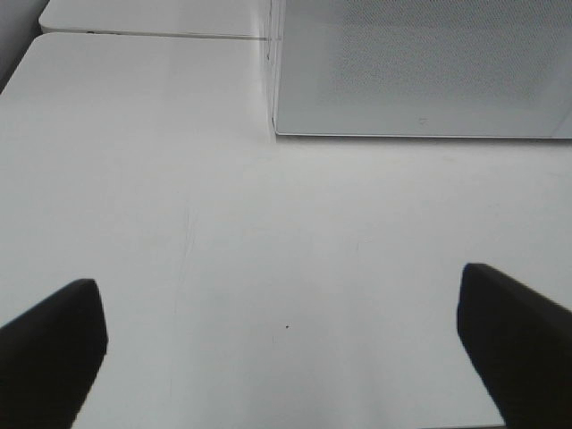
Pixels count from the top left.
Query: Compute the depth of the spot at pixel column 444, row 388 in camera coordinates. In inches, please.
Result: 13.5
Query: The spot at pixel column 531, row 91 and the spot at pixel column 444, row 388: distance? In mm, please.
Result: 317
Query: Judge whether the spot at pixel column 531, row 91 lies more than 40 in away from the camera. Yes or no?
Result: No
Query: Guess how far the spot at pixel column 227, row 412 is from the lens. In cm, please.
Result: 32.8
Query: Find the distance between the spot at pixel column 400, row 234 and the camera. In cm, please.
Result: 43.7
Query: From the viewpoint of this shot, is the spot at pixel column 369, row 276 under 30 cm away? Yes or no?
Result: No
